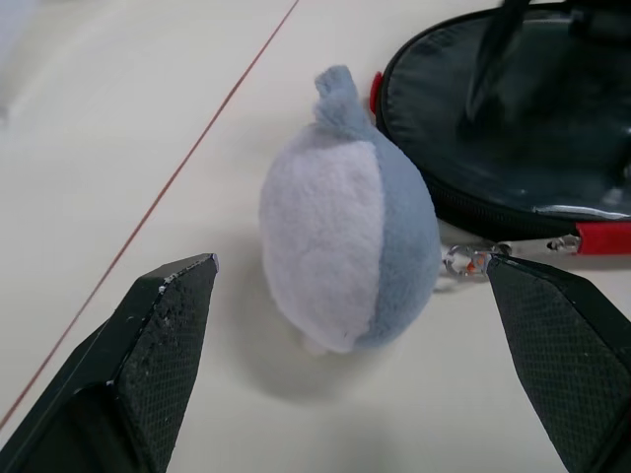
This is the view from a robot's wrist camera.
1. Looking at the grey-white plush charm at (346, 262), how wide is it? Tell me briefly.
6.1 cm or so.
